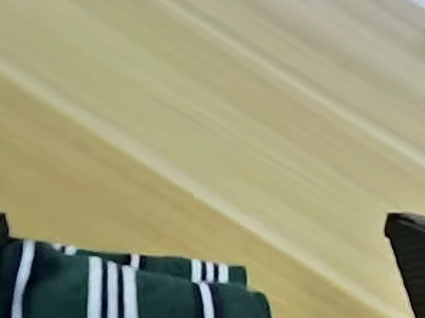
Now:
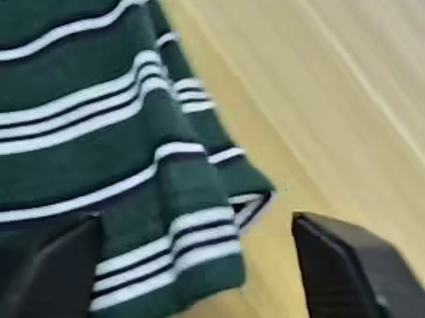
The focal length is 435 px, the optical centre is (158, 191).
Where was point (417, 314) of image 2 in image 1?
on the gripper
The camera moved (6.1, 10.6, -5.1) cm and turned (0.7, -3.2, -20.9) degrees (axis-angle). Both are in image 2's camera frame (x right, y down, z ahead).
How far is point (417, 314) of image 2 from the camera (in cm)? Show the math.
Same point in image 1: it moves with the camera, so can't triangulate
Depth ≈ 6.1 cm
